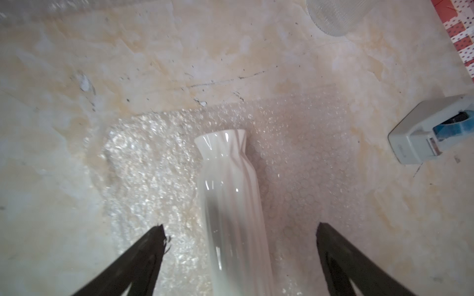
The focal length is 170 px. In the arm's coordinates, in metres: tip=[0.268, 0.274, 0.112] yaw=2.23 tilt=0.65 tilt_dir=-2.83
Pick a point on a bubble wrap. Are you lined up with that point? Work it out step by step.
Bubble wrap: pixel (300, 154)
Spot straight below the gripper: (217, 205)
Offset right in the image ~ 0.108 m
Offset up in the image ~ 0.058 m
Image right, in the arm's axes = (cos(yaw), sin(yaw)) = (cos(2.23), sin(2.23)) = (-0.612, 0.790)
Image up, in the arm's axes = (-sin(yaw), cos(yaw)) = (-0.790, -0.612)
Move = offset right * image right + offset up * image up = 0.108 * (-0.612, 0.790) + 0.058 * (-0.790, -0.612) = (-0.112, 0.050) m
New position = tip + move = (0.268, 0.274) + (-0.112, 0.050) = (0.156, 0.324) m
Distance to move = sqrt((-0.112)**2 + 0.050**2) = 0.123 m
Lined up (within 0.02 m)? 0.123 >= 0.02, so no
